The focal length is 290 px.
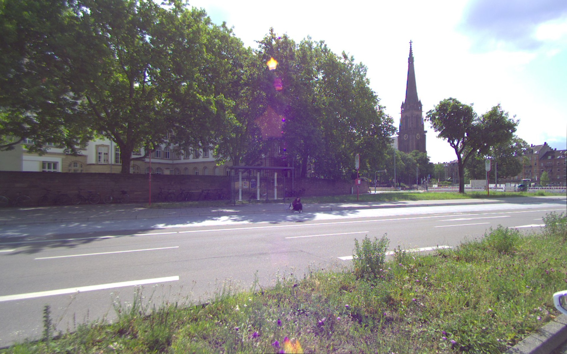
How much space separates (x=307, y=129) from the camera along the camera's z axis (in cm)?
2737

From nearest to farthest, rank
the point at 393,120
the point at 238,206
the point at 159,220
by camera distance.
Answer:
the point at 159,220, the point at 238,206, the point at 393,120

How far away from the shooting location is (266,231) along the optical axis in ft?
33.3

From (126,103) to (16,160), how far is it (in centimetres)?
1652

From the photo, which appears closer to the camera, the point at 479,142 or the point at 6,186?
the point at 6,186

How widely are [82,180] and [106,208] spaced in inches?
240

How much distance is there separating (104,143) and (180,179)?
94.9ft

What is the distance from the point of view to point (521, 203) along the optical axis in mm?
21751

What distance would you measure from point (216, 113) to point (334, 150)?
2328 cm

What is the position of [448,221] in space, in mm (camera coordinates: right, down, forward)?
(6448, 1621, 11541)

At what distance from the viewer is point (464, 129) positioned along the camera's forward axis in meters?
33.7

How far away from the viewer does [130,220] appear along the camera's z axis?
13.3 meters

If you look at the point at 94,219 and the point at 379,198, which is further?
the point at 379,198

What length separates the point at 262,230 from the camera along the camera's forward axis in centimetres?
994

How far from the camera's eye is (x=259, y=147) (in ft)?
104

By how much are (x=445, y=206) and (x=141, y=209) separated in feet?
61.7

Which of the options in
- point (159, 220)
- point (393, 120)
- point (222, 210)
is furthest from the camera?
point (393, 120)

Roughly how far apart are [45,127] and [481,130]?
4170 centimetres

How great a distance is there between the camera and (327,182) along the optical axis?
4252cm

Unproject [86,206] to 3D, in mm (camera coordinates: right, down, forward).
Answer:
(-11911, 1590, 17374)

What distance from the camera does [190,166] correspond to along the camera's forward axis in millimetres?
61517

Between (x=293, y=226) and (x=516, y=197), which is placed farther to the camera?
(x=516, y=197)

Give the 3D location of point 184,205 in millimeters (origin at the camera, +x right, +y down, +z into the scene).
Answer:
(-6199, 1547, 17826)
